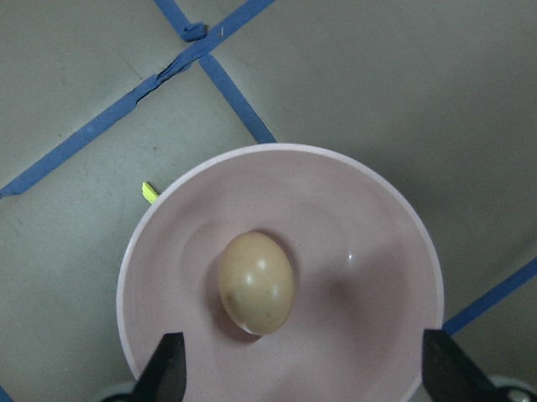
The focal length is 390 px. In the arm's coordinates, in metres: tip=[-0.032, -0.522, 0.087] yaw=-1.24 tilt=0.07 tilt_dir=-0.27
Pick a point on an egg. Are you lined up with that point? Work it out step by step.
Egg: pixel (256, 282)
Spot straight below the gripper: (290, 302)
Error right in the picture ~ -0.018 m
Error up in the picture ~ 0.012 m
Picture right, in the arm's axes = (cos(yaw), sin(yaw)) = (cos(-1.24), sin(-1.24)) = (0.325, -0.946)
Picture up, in the arm's axes = (-sin(yaw), cos(yaw)) = (0.946, 0.325)
Move = error right * picture right + error up * picture up = -0.018 * (0.325, -0.946) + 0.012 * (0.946, 0.325) = (0.006, 0.021) m
Target = tip + move = (-0.032, -0.522) + (0.006, 0.021) = (-0.026, -0.501) m
Distance to move = sqrt(0.006**2 + 0.021**2) = 0.022 m
Lined up (within 0.02 m)? 0.022 >= 0.02, so no
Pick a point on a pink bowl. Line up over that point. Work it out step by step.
Pink bowl: pixel (358, 247)
Spot straight below the gripper: (290, 302)
Error right in the picture ~ 0.040 m
Error up in the picture ~ 0.027 m
Picture right, in the arm's axes = (cos(yaw), sin(yaw)) = (cos(-1.24), sin(-1.24)) = (0.325, -0.946)
Picture up, in the arm's axes = (-sin(yaw), cos(yaw)) = (0.946, 0.325)
Move = error right * picture right + error up * picture up = 0.040 * (0.325, -0.946) + 0.027 * (0.946, 0.325) = (0.039, -0.029) m
Target = tip + move = (-0.032, -0.522) + (0.039, -0.029) = (0.007, -0.551) m
Distance to move = sqrt(0.039**2 + (-0.029)**2) = 0.049 m
Lined up to begin with (within 0.02 m)? 0.049 >= 0.02, so no
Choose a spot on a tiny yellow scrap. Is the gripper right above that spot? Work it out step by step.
Tiny yellow scrap: pixel (148, 193)
Spot straight below the gripper: (290, 302)
Error right in the picture ~ -0.084 m
Error up in the picture ~ 0.060 m
Picture right, in the arm's axes = (cos(yaw), sin(yaw)) = (cos(-1.24), sin(-1.24)) = (0.325, -0.946)
Picture up, in the arm's axes = (-sin(yaw), cos(yaw)) = (0.946, 0.325)
Move = error right * picture right + error up * picture up = -0.084 * (0.325, -0.946) + 0.060 * (0.946, 0.325) = (0.029, 0.099) m
Target = tip + move = (-0.032, -0.522) + (0.029, 0.099) = (-0.003, -0.423) m
Distance to move = sqrt(0.029**2 + 0.099**2) = 0.103 m
Lined up (within 0.02 m)? 0.103 >= 0.02, so no
